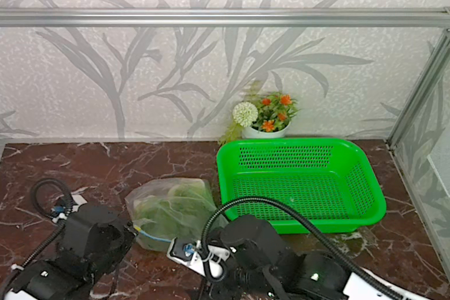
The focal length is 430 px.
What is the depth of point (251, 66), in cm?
109.6
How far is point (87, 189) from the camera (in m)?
1.125
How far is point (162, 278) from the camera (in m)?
0.960
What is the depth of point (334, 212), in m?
1.073
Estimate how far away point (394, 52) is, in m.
1.061
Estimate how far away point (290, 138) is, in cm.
112.3
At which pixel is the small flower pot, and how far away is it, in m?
(249, 132), 1.105 m
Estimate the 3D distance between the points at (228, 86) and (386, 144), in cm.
50.9
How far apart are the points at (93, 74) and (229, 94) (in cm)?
36.6
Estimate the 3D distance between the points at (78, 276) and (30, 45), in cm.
67.3
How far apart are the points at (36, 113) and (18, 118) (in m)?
0.060
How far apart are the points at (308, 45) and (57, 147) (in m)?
0.728
